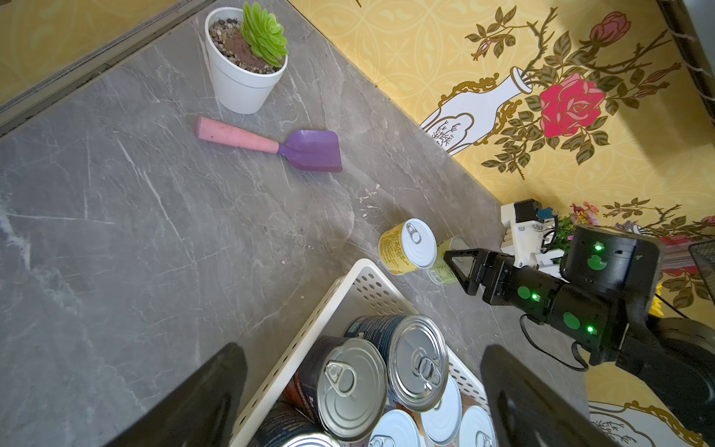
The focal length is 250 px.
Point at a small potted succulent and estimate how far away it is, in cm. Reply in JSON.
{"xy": [247, 50], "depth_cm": 30.1}
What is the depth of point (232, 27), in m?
0.306
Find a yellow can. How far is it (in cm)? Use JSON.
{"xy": [408, 244], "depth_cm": 38.0}
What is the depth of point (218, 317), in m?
0.275
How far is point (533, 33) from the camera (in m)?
0.435
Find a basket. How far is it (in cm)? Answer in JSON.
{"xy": [361, 294], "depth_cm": 35.5}
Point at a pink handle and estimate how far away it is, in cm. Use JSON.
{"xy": [212, 131], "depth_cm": 30.4}
